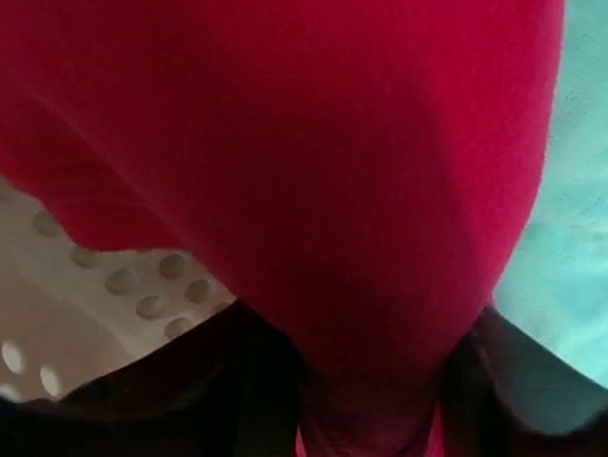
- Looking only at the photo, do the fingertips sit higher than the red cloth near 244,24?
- No.
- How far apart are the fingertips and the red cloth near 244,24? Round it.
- The distance separating the red cloth near 244,24 from the fingertips is 0.09 metres.
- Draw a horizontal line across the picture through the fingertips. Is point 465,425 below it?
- Yes.
